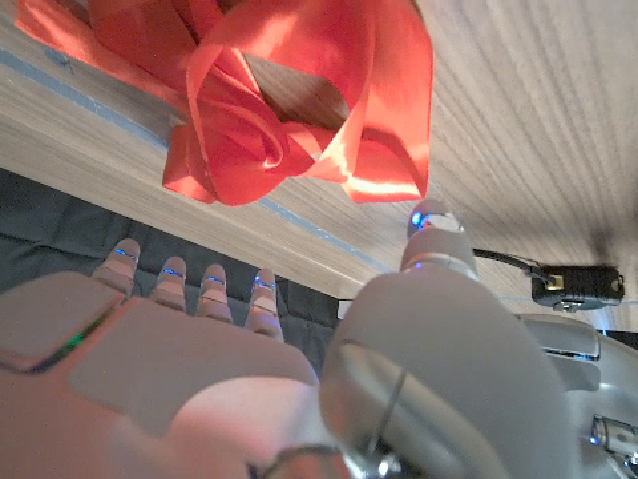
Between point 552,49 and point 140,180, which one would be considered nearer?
point 552,49

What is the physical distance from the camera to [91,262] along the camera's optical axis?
456 millimetres

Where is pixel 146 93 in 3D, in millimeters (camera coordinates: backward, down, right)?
(-183, -90, -115)

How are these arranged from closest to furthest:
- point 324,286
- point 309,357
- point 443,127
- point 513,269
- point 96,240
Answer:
point 443,127, point 513,269, point 96,240, point 324,286, point 309,357

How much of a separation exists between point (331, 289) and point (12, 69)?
1.992 feet

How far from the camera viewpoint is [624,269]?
345 mm

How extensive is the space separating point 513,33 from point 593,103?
61 millimetres

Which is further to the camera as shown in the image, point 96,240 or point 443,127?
point 96,240

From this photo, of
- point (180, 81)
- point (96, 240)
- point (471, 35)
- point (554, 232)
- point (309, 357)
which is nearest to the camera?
point (471, 35)

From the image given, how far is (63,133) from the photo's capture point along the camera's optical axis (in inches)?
9.25

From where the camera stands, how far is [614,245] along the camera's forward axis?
0.301 meters

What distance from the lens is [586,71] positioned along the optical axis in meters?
0.149

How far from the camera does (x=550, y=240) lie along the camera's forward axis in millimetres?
307

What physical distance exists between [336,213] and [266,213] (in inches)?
3.27

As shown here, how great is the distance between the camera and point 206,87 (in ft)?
0.526

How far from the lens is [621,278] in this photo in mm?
336

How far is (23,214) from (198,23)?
480 mm

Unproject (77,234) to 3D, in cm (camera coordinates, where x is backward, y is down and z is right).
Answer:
(-44.2, -0.8, -40.9)

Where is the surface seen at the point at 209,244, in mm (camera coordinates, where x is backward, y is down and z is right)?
(-497, 8, -196)

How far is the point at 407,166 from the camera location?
19.7 cm

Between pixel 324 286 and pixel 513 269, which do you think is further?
pixel 324 286

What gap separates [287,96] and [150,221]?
352 mm

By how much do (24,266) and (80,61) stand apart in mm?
413
